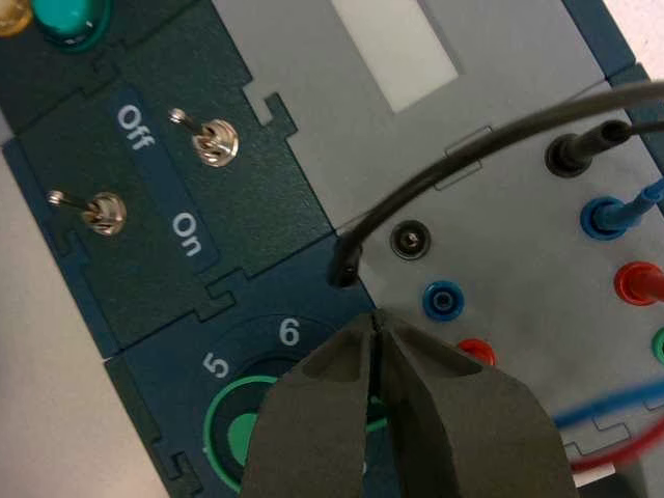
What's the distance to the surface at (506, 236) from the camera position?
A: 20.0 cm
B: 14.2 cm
B
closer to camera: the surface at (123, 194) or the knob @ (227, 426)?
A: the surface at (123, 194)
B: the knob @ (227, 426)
B
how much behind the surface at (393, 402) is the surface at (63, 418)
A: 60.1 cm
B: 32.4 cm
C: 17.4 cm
C
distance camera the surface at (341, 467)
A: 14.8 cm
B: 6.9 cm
B
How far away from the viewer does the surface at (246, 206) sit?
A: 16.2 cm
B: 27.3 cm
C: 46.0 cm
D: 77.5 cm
A
